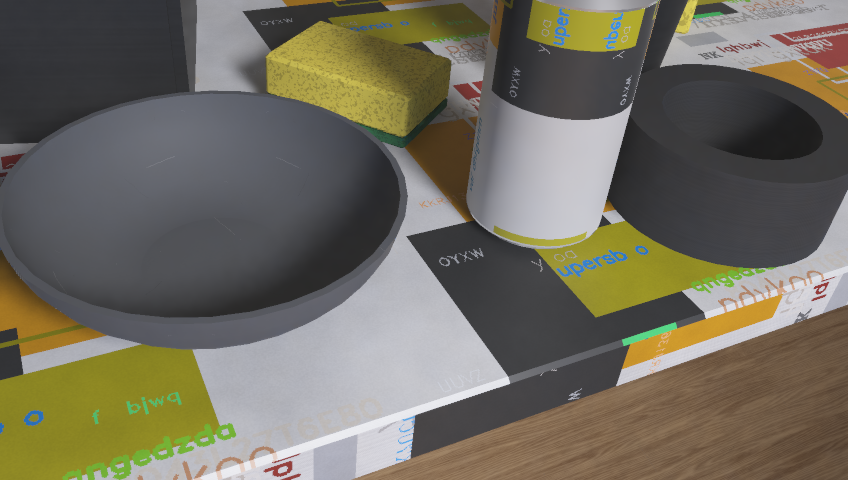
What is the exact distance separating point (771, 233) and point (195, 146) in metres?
0.27

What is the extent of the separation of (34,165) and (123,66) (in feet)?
0.28

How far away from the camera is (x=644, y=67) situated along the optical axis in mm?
444

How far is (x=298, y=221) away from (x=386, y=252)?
0.08 metres

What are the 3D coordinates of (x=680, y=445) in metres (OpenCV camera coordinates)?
(0.342, 0.274, 1.093)

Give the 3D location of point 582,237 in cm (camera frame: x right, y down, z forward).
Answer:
(7.3, -0.1, 38.0)

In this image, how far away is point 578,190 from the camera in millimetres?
358

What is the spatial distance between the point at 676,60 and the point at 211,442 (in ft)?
1.36

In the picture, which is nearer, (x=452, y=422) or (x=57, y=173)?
(x=452, y=422)

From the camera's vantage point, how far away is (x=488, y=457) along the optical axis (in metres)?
1.05

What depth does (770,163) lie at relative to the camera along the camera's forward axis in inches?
14.37

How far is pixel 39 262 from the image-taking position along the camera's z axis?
310 millimetres

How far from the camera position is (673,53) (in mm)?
565

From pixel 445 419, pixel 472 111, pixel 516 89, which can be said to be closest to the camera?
pixel 445 419

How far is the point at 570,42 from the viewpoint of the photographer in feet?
1.03

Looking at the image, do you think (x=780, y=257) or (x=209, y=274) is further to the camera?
(x=780, y=257)

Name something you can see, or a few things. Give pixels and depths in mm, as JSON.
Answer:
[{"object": "sponge", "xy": [362, 80], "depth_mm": 431}]

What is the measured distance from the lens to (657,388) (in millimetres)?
1171
